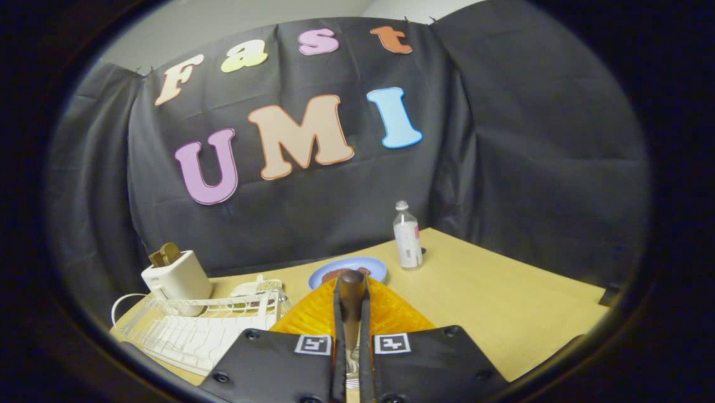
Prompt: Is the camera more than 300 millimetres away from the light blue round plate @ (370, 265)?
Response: Yep.

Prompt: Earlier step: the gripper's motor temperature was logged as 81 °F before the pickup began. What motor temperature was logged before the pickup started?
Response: 81 °F

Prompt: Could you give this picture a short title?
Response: Gripper at work before colorful letters

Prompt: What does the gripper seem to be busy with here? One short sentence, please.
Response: It seems to be holding something with a dark brown end over the table.

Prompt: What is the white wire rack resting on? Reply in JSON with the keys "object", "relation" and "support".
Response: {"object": "white wire rack", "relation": "on", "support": "table"}

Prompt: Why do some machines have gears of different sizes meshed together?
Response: Gears of different sizes let a machine trade speed for turning force, or the other way around.

